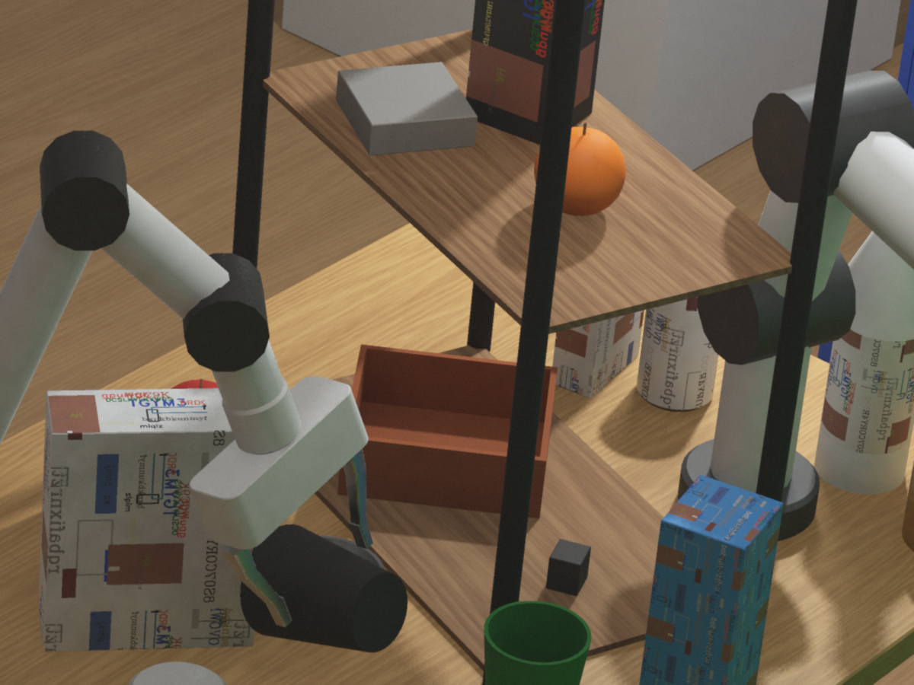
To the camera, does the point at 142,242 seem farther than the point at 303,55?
No

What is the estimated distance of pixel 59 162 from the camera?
2788 millimetres

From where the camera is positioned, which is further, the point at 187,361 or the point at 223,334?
the point at 187,361

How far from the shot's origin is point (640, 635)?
3195mm

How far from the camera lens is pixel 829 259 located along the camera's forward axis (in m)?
3.20

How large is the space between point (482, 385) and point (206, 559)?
405mm

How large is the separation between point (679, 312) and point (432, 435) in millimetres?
231

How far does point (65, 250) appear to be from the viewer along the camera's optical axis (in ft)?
9.20

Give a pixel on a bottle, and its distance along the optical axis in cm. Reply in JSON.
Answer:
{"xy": [871, 379], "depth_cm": 334.1}

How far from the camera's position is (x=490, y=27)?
317.7 cm

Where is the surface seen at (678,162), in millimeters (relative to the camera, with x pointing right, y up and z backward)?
(172, 140, -3196)

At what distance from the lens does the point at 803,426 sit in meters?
3.48

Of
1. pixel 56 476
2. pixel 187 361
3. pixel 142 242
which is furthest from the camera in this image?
pixel 187 361

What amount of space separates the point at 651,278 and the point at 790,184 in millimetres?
157

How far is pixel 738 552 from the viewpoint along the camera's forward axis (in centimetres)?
295.5

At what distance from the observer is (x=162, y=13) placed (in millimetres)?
5319

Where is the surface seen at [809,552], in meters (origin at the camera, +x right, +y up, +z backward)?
(0.285, -0.170, -3.322)

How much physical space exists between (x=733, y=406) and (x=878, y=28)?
6.881 ft

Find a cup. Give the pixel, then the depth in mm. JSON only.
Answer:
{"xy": [325, 593], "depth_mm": 2971}
